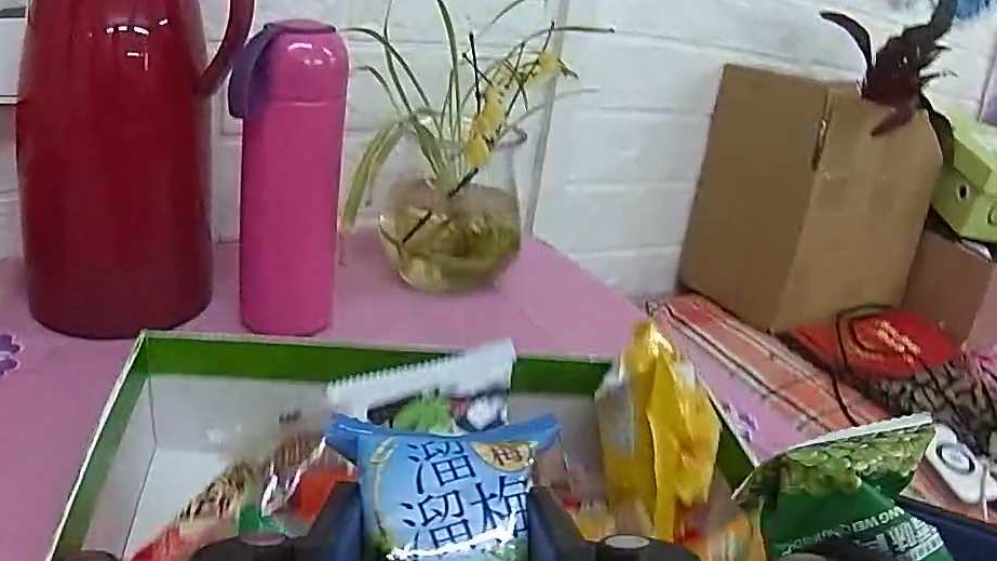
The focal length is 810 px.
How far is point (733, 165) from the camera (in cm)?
79.0
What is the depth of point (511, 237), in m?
0.614
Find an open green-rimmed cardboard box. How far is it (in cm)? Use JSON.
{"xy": [123, 431], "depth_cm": 33.4}
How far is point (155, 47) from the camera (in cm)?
44.7
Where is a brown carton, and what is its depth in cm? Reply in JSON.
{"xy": [803, 203], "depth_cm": 72.0}
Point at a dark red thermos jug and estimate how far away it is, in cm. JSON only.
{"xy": [117, 107], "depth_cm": 44.7}
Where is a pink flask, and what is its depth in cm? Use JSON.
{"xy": [291, 181], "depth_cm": 47.5}
